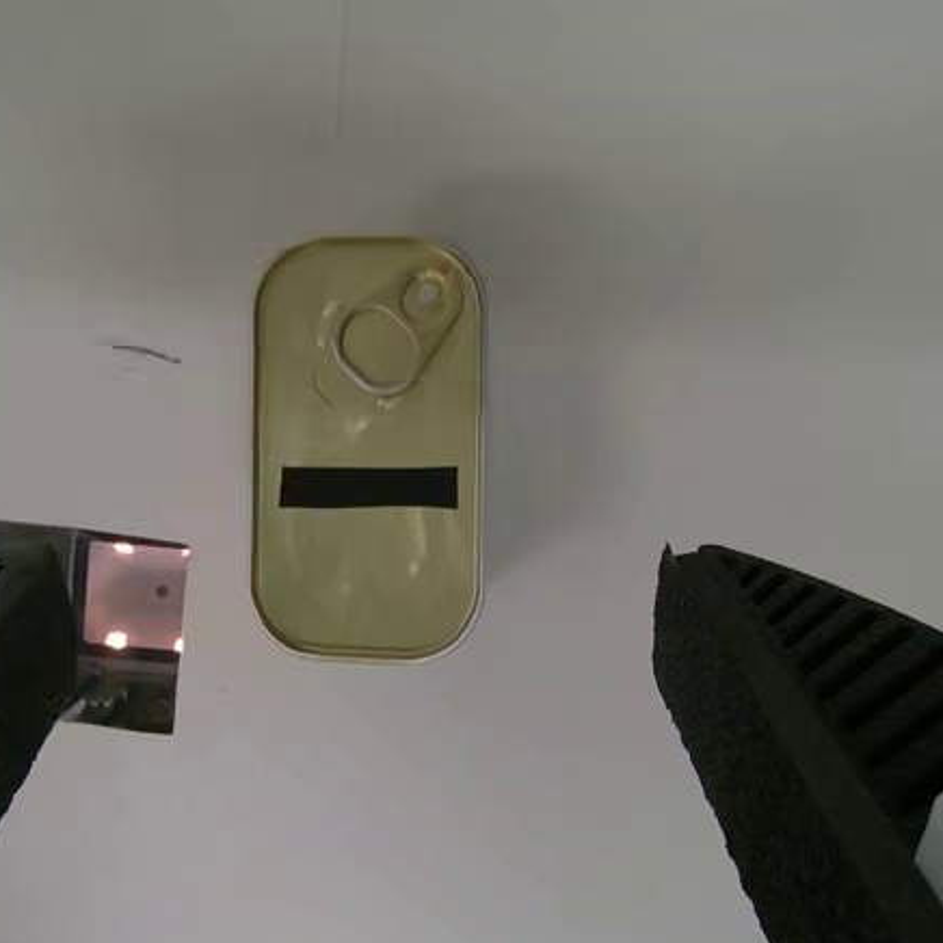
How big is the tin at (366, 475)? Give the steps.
Actual span ≈ 10.0 cm
Edge pixels: (366, 238), (366, 658)
Span in the image = 658 − 238 = 420 px
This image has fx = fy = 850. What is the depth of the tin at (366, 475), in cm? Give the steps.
Depth = focal length × actual span ÷ span in the image = 850 × 10.0 ÷ 420 = 20.2 cm
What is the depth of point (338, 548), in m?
0.204
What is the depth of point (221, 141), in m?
0.254
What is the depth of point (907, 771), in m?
0.072
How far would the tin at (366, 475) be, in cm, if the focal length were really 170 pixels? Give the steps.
Depth = focal length × actual span ÷ span in the image = 170 × 10.0 ÷ 420 = 4.0 cm
